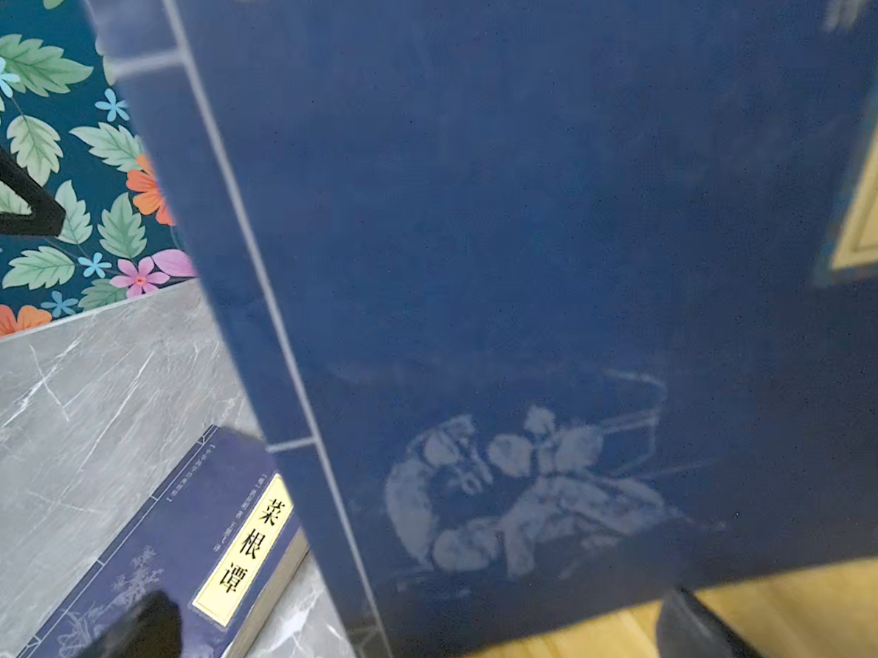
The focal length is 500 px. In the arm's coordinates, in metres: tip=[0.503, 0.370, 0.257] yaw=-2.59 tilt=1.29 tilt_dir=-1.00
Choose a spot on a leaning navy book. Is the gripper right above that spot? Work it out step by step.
Leaning navy book: pixel (550, 246)
Going straight down, the gripper lands: below the picture
Gap right in the picture ≈ 0.024 m
Gap up in the picture ≈ 0.026 m
Picture right, in the arm's axes = (cos(yaw), sin(yaw)) = (cos(-2.59), sin(-2.59)) = (-0.852, -0.524)
Picture up, in the arm's axes = (-sin(yaw), cos(yaw)) = (0.524, -0.852)
Move = gap right · picture right + gap up · picture up = 0.024 · (-0.852, -0.524) + 0.026 · (0.524, -0.852) = (-0.007, -0.035) m
Goal = tip + move = (0.503, 0.370) + (-0.007, -0.035) = (0.496, 0.335) m
Length of the move = √((-0.007)² + (-0.035)²) = 0.036 m
Lined up (within 0.02 m)? 0.036 ≥ 0.02, so no
